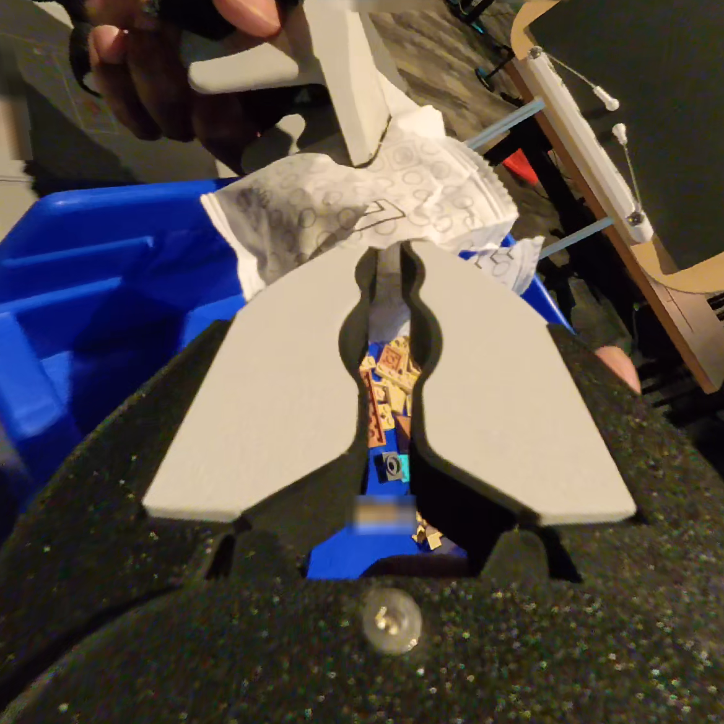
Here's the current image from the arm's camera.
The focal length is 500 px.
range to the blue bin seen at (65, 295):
180 mm
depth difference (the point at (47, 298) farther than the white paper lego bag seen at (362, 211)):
45 mm
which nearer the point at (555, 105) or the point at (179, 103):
The point at (179, 103)
